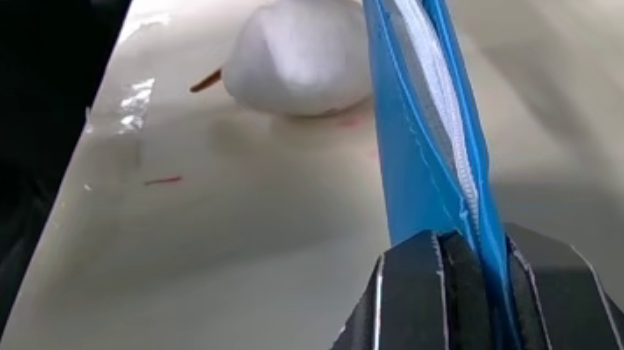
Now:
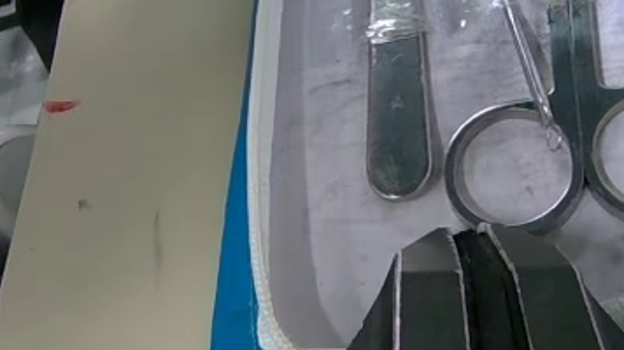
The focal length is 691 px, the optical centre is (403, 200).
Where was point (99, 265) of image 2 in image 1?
out of view
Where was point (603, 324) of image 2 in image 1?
on the gripper
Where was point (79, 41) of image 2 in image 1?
out of view
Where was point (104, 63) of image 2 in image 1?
out of view
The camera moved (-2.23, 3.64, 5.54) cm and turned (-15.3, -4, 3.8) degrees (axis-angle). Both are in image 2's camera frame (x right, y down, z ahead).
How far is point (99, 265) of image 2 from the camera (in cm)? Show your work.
Same point in image 1: out of view, so can't triangulate
Depth ≈ 12.1 cm
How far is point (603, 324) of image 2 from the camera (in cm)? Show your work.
Same point in image 1: it moves with the camera, so can't triangulate
Depth ≈ 7.7 cm
